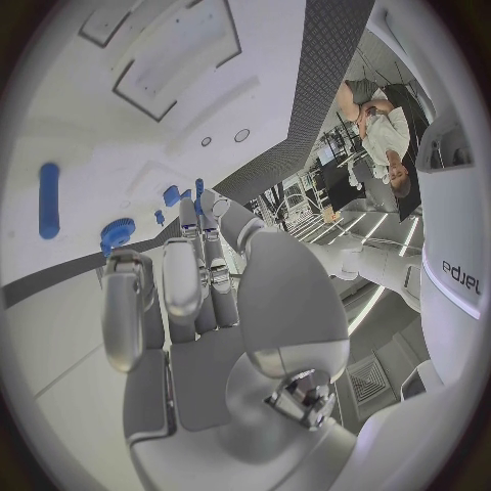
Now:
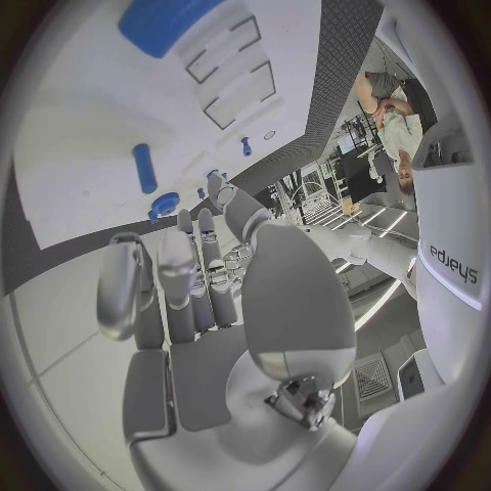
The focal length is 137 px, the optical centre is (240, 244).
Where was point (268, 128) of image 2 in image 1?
[238, 126]
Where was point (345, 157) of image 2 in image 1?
[324, 167]
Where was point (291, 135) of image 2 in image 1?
[270, 138]
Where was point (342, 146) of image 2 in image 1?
[321, 158]
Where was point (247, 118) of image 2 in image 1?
[203, 106]
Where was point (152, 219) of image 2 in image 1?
[105, 251]
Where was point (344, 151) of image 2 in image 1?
[323, 162]
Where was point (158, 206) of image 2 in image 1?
[107, 235]
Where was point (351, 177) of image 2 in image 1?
[331, 187]
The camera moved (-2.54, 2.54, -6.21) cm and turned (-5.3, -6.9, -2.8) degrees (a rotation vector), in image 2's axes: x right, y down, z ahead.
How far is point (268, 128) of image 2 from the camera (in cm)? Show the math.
Match in image 1: (238, 126)
Lens distortion: too large to triangulate
Estimated depth ≈ 19.2 cm
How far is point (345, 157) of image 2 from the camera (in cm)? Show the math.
Match in image 1: (324, 167)
Lens distortion: too large to triangulate
Estimated depth ≈ 207.0 cm
